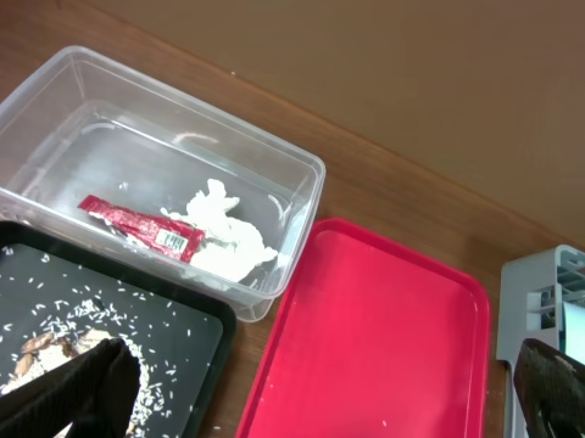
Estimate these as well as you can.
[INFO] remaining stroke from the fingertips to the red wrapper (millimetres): 319
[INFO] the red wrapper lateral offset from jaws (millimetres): 175 to the left
